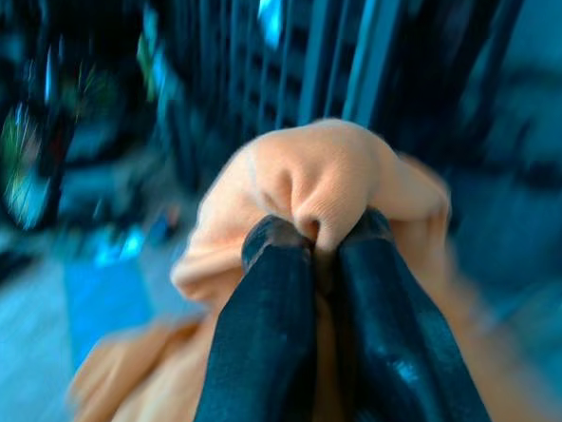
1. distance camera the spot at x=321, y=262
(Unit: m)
0.079
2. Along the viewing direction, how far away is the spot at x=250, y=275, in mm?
72
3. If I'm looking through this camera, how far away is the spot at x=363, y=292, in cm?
6.4
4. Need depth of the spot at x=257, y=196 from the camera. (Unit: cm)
9.1
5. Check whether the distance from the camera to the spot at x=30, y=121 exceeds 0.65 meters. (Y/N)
Y
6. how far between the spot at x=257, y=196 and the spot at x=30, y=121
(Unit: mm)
1327
